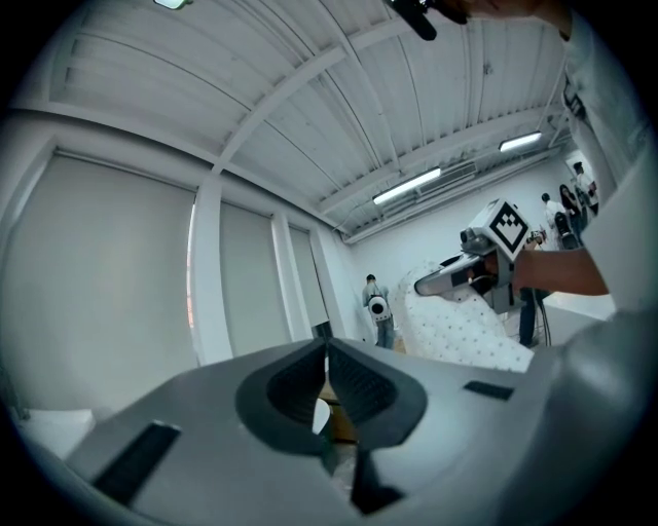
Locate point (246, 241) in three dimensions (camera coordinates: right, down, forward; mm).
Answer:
(-905, -232, 1576)

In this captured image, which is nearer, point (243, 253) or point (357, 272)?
point (243, 253)

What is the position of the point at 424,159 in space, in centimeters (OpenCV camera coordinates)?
(133.5, -145.4, 174.0)

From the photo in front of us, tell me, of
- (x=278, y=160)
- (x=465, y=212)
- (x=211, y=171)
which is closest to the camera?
(x=211, y=171)

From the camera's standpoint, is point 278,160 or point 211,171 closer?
point 211,171

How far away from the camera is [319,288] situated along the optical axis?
248.1 cm

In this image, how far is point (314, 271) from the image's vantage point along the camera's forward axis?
251.7cm

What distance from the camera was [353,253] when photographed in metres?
3.88

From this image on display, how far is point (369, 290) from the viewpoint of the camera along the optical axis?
8.399 feet

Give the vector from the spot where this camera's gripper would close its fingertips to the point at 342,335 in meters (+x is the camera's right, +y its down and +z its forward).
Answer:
(0.208, 1.069, 2.155)

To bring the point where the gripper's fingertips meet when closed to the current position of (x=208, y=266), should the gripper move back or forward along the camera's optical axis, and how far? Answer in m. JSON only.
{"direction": "forward", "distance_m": 0.911}

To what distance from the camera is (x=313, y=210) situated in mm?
2415

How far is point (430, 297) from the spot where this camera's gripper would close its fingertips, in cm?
16.7

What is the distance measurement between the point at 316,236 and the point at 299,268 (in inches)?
29.32

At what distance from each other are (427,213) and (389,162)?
5.768ft

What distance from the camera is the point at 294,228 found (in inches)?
97.42

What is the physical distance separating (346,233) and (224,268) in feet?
9.27

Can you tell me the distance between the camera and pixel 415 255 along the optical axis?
10.398ft

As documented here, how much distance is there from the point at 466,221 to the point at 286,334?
157.31 inches

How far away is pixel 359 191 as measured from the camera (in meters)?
2.23

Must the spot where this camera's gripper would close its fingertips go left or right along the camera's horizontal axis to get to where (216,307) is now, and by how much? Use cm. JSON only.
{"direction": "left", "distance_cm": 83.3}

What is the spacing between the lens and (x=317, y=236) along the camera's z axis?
268.4 cm

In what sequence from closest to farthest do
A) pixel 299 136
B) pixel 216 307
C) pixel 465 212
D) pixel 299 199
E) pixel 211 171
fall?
pixel 216 307, pixel 211 171, pixel 299 136, pixel 299 199, pixel 465 212

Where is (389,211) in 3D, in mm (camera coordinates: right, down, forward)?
(1341, -1160, 3233)

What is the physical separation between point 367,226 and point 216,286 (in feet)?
11.29

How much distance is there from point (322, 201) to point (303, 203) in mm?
445
